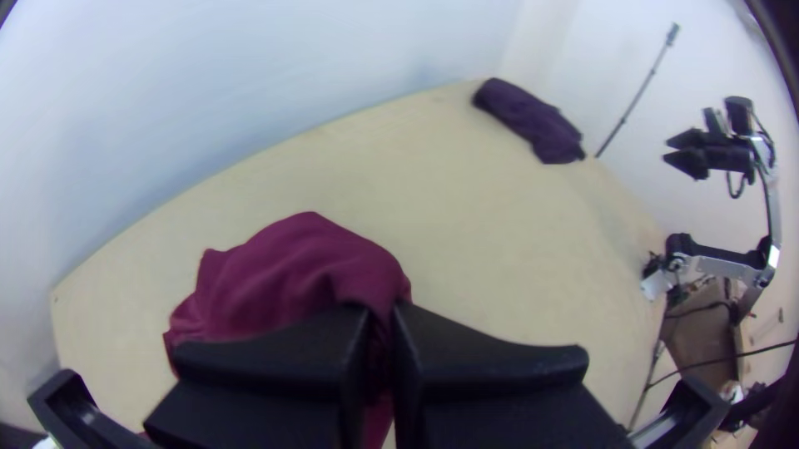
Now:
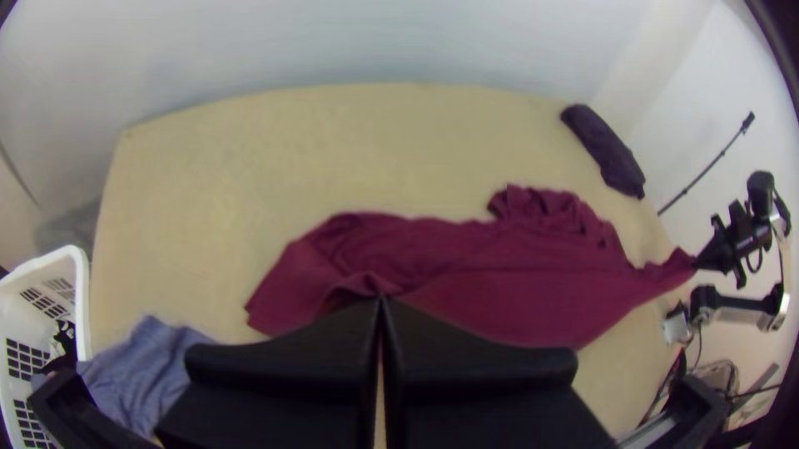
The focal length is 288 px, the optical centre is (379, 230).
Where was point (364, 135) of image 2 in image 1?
[258, 230]
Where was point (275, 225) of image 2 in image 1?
hidden
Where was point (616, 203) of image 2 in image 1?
[558, 178]
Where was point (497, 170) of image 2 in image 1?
[415, 209]
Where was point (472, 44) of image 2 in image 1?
[352, 59]
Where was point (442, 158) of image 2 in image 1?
[349, 224]
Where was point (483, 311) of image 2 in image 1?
hidden
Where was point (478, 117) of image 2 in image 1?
[379, 147]
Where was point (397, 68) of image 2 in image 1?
[276, 120]
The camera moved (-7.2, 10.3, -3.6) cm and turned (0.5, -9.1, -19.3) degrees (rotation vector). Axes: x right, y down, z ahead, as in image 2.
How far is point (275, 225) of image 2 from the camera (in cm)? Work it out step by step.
Same point in image 1: hidden, so can't triangulate
Estimated depth: about 31.6 cm
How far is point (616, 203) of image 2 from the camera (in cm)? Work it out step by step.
Same point in image 1: (558, 178)
Lens distortion: too large to triangulate
Estimated depth: about 49.3 cm
